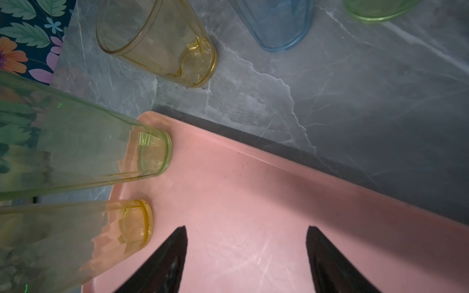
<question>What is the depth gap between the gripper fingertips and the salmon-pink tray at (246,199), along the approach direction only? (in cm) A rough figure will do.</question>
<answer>6</answer>
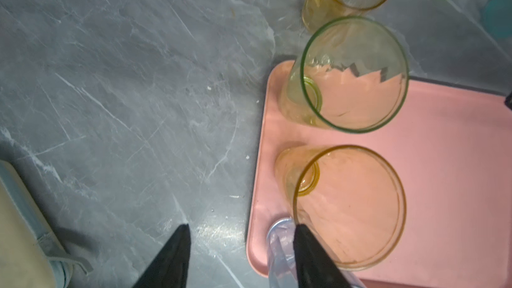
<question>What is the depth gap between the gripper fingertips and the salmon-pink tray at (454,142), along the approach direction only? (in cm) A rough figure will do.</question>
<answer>19</answer>
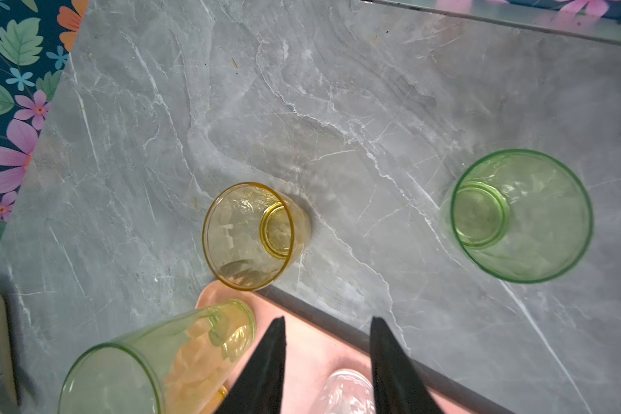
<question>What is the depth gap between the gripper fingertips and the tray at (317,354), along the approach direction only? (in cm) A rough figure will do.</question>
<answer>10</answer>
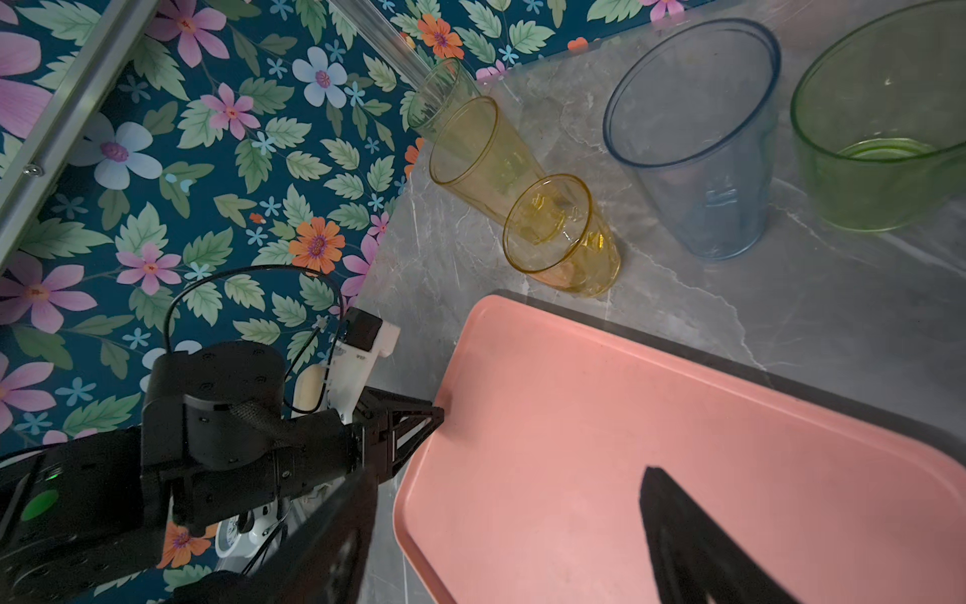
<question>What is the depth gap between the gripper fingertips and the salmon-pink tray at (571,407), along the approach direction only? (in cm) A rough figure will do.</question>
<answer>16</answer>
